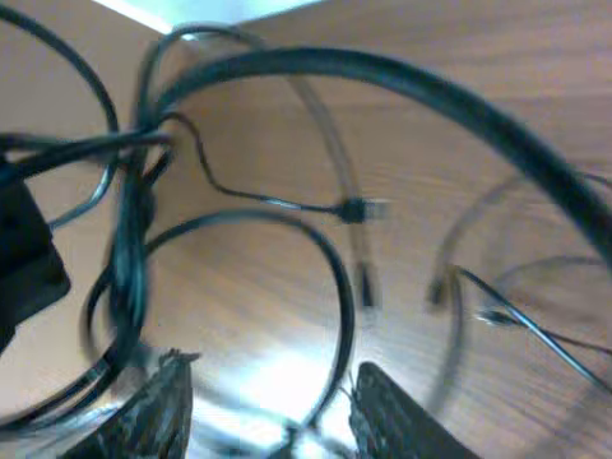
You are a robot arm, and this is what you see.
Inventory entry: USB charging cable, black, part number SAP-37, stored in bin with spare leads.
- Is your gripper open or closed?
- My gripper is open, with a gap between its two fingers.
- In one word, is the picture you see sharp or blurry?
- Blurry
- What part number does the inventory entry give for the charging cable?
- The part number given is SAP-37.
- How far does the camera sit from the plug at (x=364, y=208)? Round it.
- 49 centimeters.
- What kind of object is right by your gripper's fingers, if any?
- A black cable
